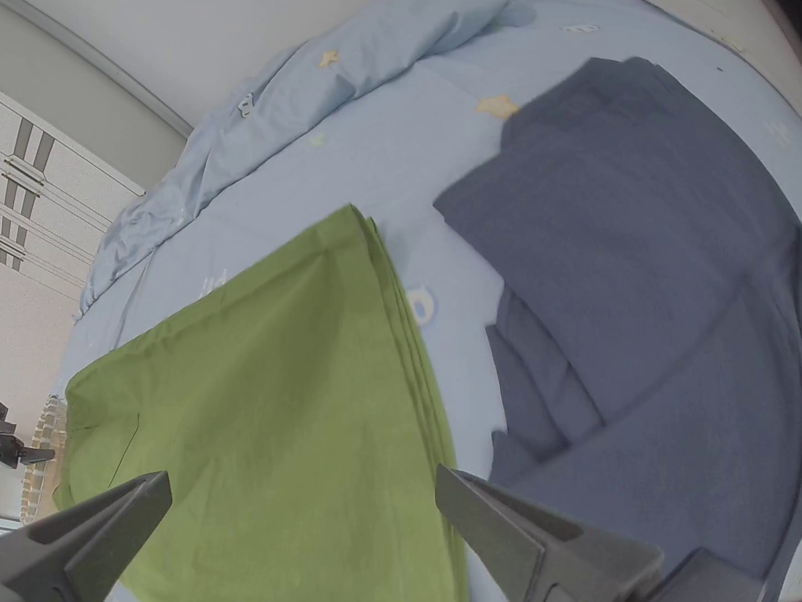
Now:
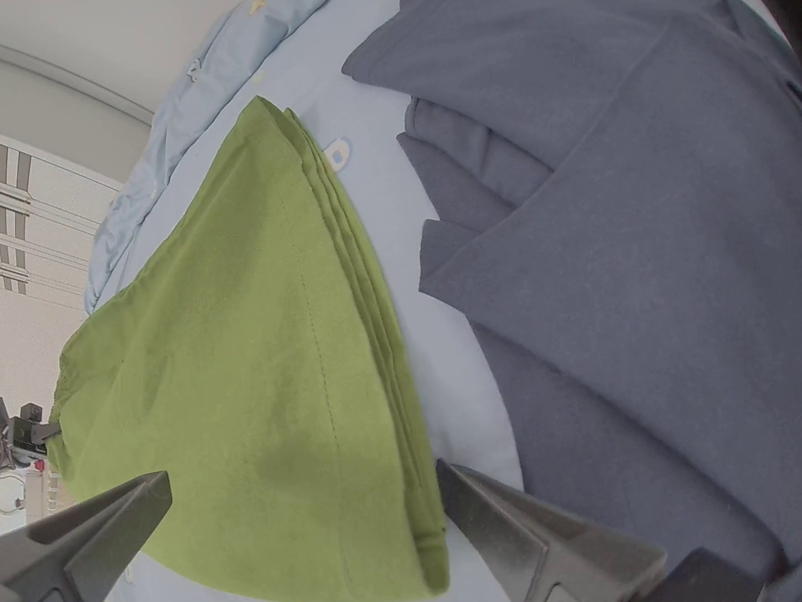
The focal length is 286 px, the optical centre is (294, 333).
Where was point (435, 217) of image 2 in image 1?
[503, 426]
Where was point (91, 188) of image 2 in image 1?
[108, 185]
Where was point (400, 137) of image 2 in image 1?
[489, 328]
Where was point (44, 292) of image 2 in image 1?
[38, 274]
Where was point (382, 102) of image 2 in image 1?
[475, 272]
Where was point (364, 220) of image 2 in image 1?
[441, 398]
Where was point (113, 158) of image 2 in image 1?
[137, 159]
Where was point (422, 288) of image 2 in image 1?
hidden
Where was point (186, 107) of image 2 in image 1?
[233, 144]
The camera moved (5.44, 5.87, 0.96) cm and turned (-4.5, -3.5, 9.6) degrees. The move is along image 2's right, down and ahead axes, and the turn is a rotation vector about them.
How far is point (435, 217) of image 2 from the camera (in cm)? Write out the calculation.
Match in image 1: (503, 426)
Lens distortion: too large to triangulate
Estimated depth ~ 9.5 cm
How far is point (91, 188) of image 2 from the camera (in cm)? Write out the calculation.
Match in image 1: (108, 185)
Lens distortion: too large to triangulate
Estimated depth ~ 105.9 cm
